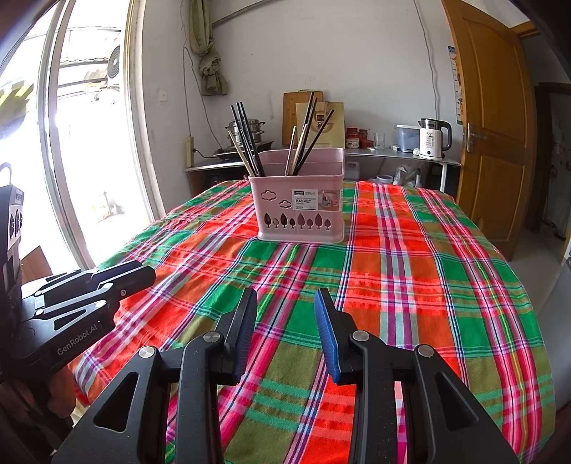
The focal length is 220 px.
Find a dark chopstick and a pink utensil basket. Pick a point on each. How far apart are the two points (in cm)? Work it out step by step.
Dark chopstick: at (296, 171), depth: about 31.8 cm
Pink utensil basket: at (300, 208), depth: about 33.4 cm
Gap across the image: about 5.5 cm
Depth gap = 33.4 - 31.8 = 1.6 cm
Distance = sqrt(gap across the image^2 + depth gap^2) = sqrt(5.5^2 + 1.6^2) = 5.7 cm
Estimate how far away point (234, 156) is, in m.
1.368
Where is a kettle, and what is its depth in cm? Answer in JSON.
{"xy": [431, 127], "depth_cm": 90.4}
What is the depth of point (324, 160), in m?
0.373
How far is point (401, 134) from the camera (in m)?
1.169
